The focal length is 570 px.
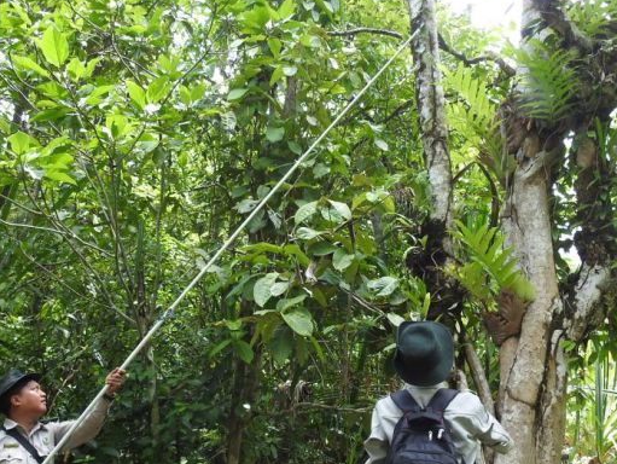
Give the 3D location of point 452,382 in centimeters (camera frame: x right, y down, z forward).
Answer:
(76, 80, 303)

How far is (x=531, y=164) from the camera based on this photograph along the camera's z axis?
3389 mm

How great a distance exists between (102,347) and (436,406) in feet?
8.20

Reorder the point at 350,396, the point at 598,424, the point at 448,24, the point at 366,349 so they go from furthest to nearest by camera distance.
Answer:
the point at 598,424 > the point at 448,24 > the point at 350,396 > the point at 366,349

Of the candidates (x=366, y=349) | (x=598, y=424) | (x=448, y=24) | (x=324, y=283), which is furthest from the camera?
(x=598, y=424)

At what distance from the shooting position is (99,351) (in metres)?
3.75

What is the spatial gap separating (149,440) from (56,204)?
1539 millimetres

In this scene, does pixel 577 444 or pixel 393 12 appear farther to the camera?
pixel 577 444

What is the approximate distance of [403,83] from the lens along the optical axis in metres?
4.68

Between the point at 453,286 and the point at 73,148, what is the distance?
221 centimetres

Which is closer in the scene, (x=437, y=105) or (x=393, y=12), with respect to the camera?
(x=437, y=105)

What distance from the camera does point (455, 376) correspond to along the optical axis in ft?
9.96

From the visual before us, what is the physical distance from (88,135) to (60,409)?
190 cm

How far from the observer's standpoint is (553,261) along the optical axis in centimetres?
326

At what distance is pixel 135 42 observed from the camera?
3.48 m

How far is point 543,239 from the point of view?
3259mm

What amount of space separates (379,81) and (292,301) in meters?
2.61

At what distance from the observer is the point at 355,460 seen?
4.42 metres

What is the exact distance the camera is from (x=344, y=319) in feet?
11.6

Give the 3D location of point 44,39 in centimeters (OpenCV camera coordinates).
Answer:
(-113, -82, 242)

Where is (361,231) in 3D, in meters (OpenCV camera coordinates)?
(0.30, 0.00, 3.25)

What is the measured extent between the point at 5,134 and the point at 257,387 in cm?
209

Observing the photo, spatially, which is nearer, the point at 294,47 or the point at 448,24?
the point at 294,47
